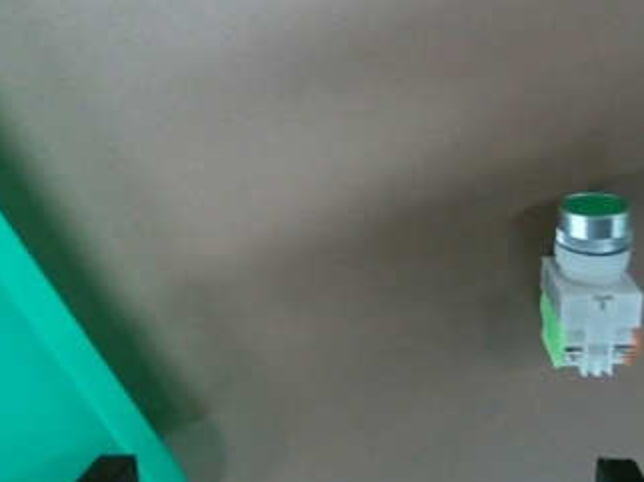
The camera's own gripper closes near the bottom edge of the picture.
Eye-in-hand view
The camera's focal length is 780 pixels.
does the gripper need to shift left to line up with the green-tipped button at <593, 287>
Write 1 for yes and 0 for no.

0

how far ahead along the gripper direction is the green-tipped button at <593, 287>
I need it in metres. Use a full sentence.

The green-tipped button at <593, 287> lies ahead of the gripper tips, along the gripper axis, by 0.122 metres.

